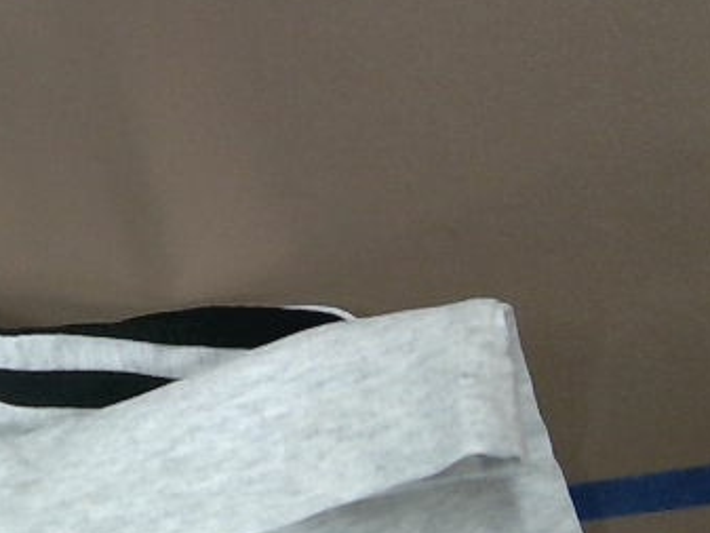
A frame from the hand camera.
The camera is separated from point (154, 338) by 26.7 cm.
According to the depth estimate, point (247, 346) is 26.0 cm from the camera.
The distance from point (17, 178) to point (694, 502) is 19.8 cm.
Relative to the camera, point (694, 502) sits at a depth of 24.7 cm.
